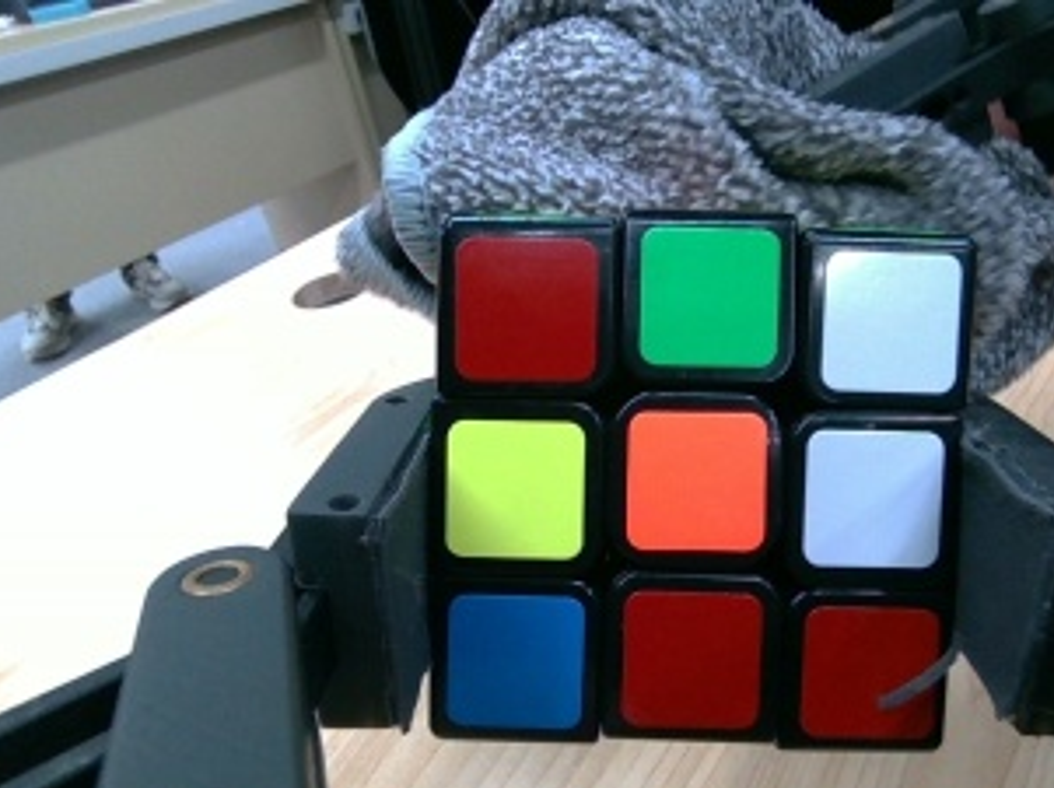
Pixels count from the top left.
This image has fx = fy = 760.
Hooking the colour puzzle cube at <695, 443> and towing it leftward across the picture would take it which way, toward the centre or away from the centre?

toward the centre

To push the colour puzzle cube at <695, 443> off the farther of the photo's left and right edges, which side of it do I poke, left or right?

right

